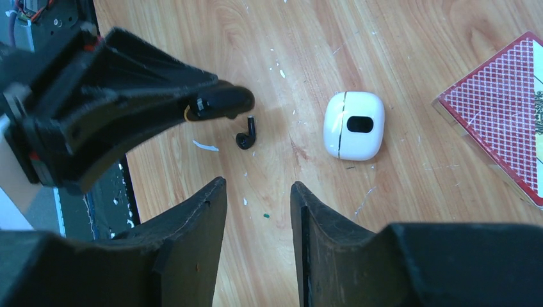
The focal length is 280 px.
sideways offset the earbud vs gripper
(in millimeters) Reply in plain English.

Measured sideways from the fingers, the position of the earbud is 15 millimeters left.

How far in front of the end effector tip, along its axis, is the earbud (millimeters)? Reply in plain English.

The earbud lies ahead of the gripper tips, along the gripper axis, by 90 millimeters.

